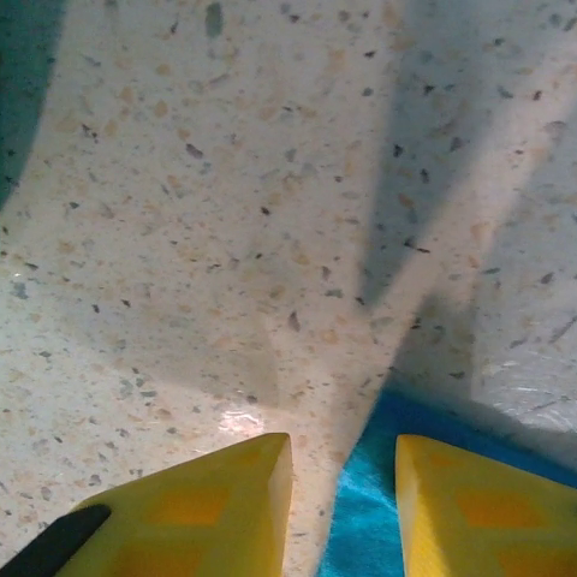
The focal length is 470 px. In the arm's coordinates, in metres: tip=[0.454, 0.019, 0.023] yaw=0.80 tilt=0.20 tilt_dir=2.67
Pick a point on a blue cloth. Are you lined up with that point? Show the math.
Blue cloth: at (363, 547)
Where the gripper would land: (345, 430)
Error right in the image ≈ 0.004 m
Error up in the image ≈ -0.032 m
Image right, in the arm's axes = (cos(yaw), sin(yaw)) = (cos(0.80), sin(0.80)) = (0.697, 0.717)
Image up, in the arm's axes = (-sin(yaw), cos(yaw)) = (-0.717, 0.697)
Move = error right × image right + error up × image up = 0.004 × (0.697, 0.717) + (-0.032) × (-0.717, 0.697) = (0.026, -0.019) m
Target = tip + move = (0.454, 0.019) + (0.026, -0.019) = (0.480, 0.000) m
Length of the move = √(0.026² + (-0.019)²) = 0.032 m
Lined up (within 0.02 m)? 0.032 ≥ 0.02, so no
